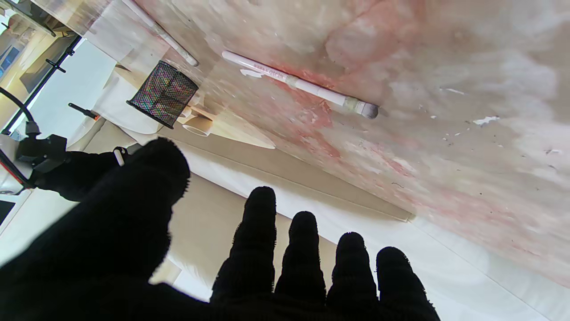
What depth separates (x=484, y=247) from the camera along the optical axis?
0.422m

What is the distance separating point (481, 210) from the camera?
0.277 meters

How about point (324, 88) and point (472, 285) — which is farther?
point (472, 285)

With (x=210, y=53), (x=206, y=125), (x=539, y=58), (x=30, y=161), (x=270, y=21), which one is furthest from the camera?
(x=206, y=125)

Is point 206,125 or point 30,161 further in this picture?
point 206,125

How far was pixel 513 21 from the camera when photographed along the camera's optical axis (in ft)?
0.285

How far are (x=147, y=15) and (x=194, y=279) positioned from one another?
0.541 metres

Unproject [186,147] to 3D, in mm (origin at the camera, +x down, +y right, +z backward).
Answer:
(-54, -321, -769)

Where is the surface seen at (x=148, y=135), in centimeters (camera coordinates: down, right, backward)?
(-9.7, -46.5, -80.4)

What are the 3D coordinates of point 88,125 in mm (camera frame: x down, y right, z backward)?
(-148, -753, -906)

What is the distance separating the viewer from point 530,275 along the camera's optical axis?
40.0 cm

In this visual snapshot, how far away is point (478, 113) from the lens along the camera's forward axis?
13.8 centimetres

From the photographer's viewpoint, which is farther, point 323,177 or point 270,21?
point 323,177

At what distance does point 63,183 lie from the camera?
1.181ft

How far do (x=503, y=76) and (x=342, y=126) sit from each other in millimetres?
162

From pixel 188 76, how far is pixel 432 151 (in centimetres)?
40.1

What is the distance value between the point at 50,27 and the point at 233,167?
1.671 m

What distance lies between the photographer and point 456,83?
12.7 centimetres

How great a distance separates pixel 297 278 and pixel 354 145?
8.62 inches

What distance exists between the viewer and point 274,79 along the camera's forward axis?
0.247 meters

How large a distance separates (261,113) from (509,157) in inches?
12.50

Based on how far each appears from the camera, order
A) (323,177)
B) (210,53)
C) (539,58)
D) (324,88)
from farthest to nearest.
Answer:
(323,177), (210,53), (324,88), (539,58)

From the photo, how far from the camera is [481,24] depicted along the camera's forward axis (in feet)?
0.307
